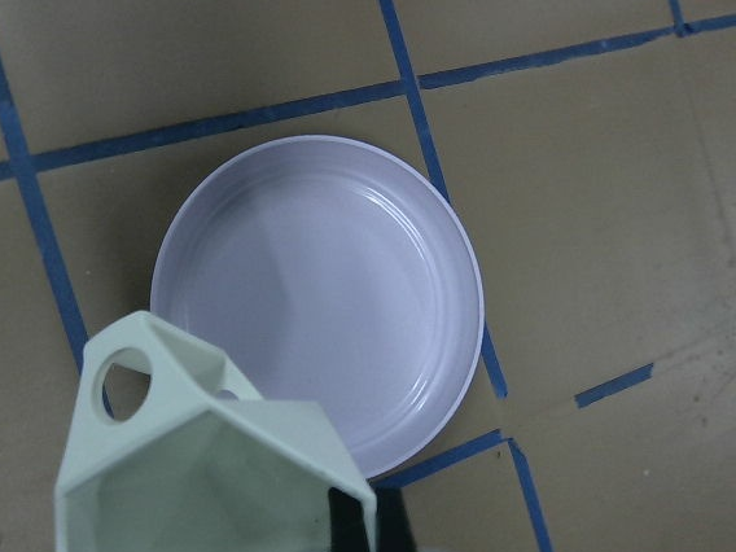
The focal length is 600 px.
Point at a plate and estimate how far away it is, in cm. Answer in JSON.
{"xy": [314, 258], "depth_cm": 36.2}
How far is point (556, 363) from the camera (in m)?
0.418
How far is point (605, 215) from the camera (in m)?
0.436
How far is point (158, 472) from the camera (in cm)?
19.1
